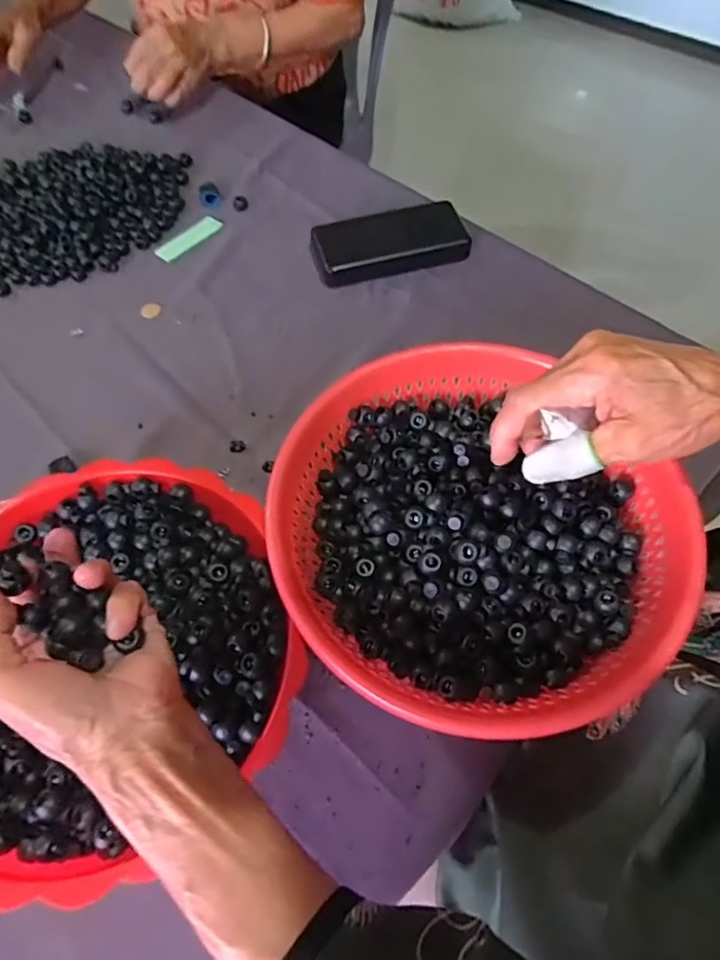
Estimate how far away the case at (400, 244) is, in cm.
60.7
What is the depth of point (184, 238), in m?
0.637
